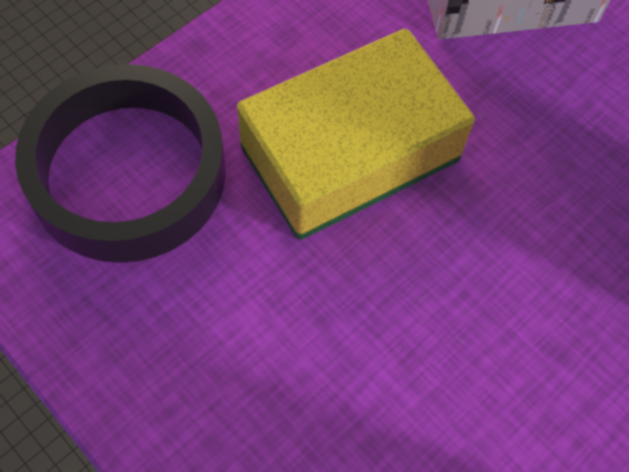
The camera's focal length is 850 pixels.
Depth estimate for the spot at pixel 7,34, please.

1478 mm

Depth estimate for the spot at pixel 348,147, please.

378 mm

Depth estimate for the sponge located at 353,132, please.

381 mm

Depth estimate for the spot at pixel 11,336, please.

375 mm

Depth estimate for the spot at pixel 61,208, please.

376 mm

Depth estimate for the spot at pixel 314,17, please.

457 mm

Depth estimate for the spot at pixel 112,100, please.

420 mm

